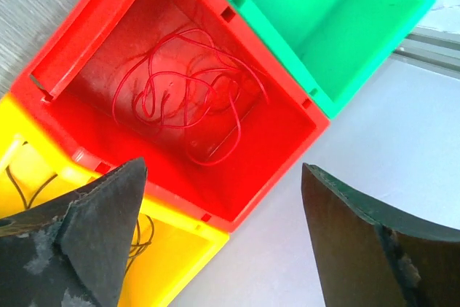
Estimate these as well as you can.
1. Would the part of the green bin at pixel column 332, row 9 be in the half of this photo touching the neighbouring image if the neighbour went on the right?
Yes.
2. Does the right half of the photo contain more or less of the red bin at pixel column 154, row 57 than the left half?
Less.
